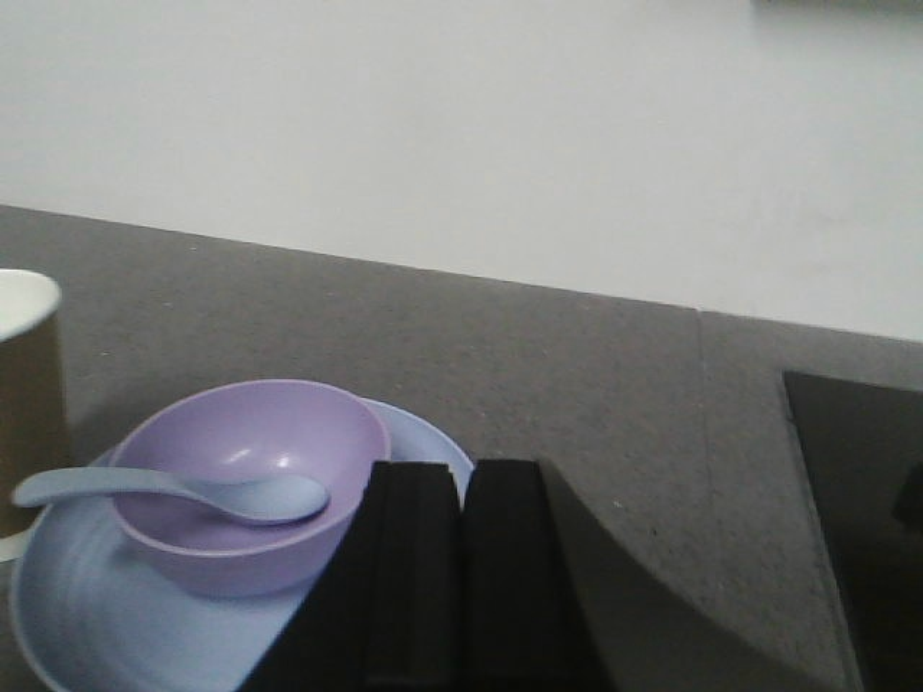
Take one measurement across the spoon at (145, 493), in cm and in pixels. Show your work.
Real span ~ 14.7 cm
Edges: (16, 488), (326, 501)
Apparent span = sqrt((326 - 16)**2 + (501 - 488)**2) = 310 px
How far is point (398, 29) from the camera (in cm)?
62.5
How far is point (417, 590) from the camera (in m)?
0.081
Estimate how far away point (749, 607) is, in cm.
36.0
